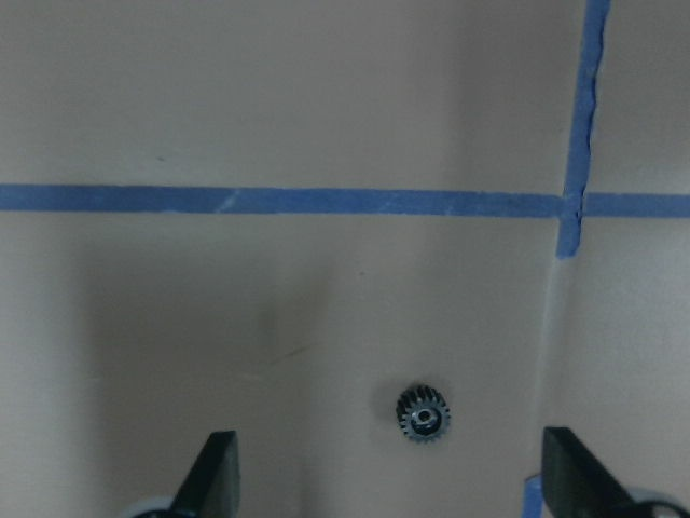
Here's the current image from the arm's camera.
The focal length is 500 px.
<question>How far would my fingertips travel in a straight line to get to the small dark toothed bearing gear?
Options: 3.3 cm | 8.4 cm | 5.3 cm</question>
<answer>5.3 cm</answer>
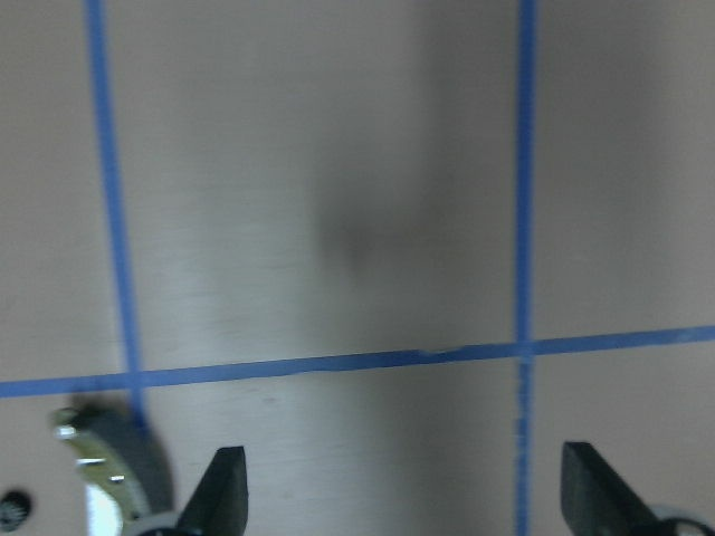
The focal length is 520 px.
<question>How far would my fingertips travel in a straight line to get to the small dark toothed bearing gear?
Options: 58.2 cm | 28.9 cm</question>
<answer>28.9 cm</answer>
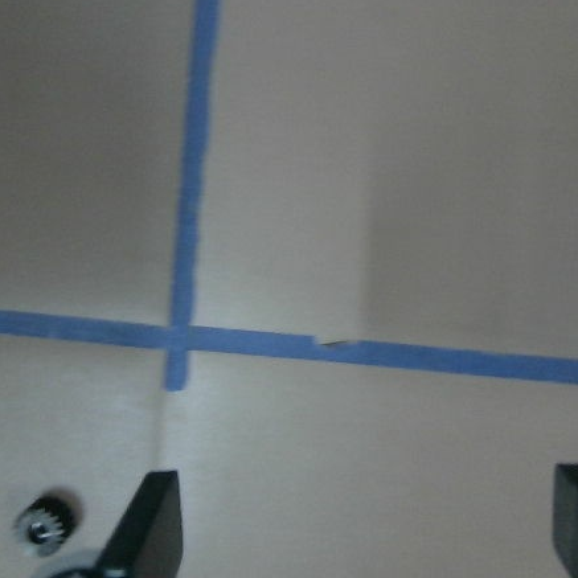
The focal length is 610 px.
<question>How far would my fingertips travel in a straight line to get to the small dark toothed bearing gear?
Options: 17.7 cm | 10.3 cm</question>
<answer>17.7 cm</answer>
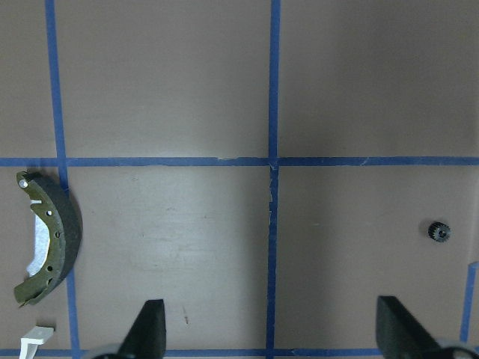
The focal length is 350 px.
<question>How far would my fingertips travel in a straight line to get to the small dark toothed bearing gear?
Options: 16.4 cm | 32.3 cm | 63.6 cm | 8.3 cm</question>
<answer>32.3 cm</answer>
